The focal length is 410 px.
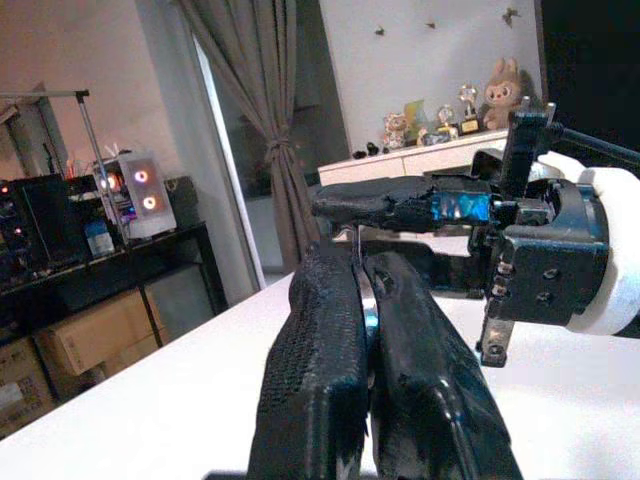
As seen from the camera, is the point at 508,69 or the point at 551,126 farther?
the point at 508,69

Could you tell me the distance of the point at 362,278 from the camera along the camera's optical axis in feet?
0.261

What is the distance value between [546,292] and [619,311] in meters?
0.022

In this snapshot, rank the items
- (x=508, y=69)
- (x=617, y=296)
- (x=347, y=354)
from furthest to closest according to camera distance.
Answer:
(x=508, y=69)
(x=617, y=296)
(x=347, y=354)

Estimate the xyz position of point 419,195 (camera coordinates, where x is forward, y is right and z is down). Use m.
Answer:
(0.146, 0.035, -0.016)

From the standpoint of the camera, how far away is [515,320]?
0.148 metres

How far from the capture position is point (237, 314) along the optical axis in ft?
2.387

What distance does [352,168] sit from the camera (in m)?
1.214

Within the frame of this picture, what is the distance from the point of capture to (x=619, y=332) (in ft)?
0.474

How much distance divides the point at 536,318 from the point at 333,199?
0.086m

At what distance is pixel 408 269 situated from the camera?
3.15 inches

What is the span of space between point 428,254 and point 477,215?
0.106 ft

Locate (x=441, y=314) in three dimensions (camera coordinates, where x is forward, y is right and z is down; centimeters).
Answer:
(6.8, 2.0, 1.3)

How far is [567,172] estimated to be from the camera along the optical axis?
0.168 meters

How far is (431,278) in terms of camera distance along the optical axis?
17.4 centimetres

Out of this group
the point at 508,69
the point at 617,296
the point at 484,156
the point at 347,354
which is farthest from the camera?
the point at 508,69

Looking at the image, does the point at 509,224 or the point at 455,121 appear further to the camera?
the point at 455,121

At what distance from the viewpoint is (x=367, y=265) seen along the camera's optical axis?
0.086m

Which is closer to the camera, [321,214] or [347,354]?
[347,354]

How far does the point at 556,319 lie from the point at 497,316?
20 millimetres

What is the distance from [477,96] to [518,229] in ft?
3.741

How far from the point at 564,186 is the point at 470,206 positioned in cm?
3.7

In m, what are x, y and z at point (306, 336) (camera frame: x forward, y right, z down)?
(0.063, -0.003, 0.015)
